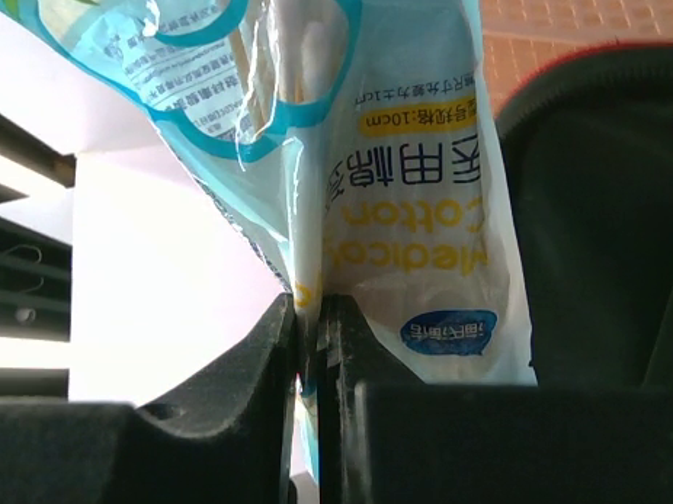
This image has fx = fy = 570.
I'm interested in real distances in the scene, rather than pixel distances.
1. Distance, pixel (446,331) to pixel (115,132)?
approximately 35.0 inches
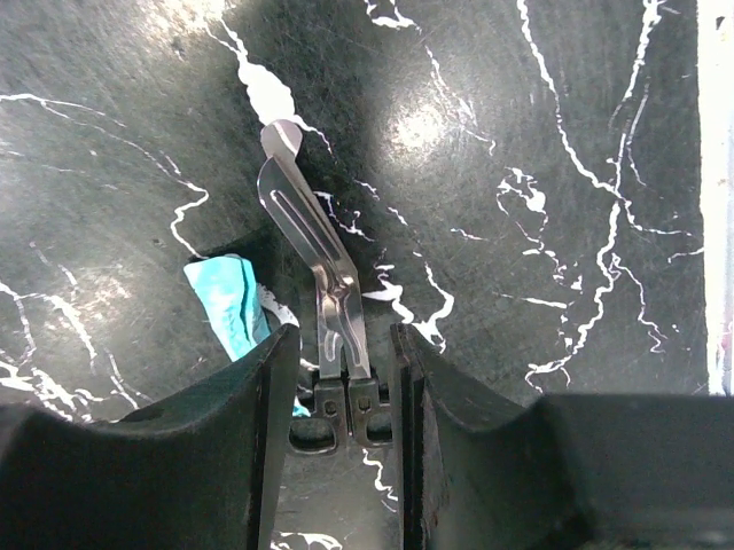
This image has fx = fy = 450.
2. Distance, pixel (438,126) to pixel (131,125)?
approximately 3.2 inches
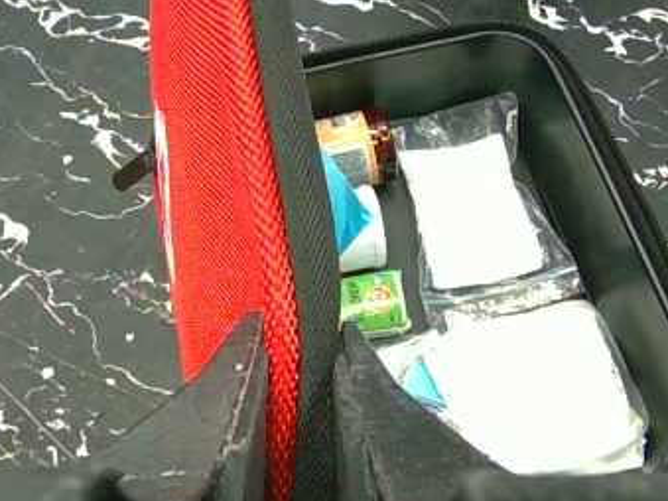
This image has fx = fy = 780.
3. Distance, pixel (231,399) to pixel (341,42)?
approximately 17.6 inches
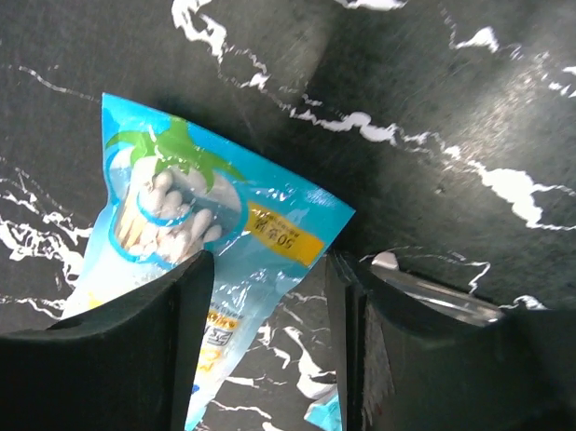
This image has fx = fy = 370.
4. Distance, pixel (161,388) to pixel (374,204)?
approximately 3.7 inches
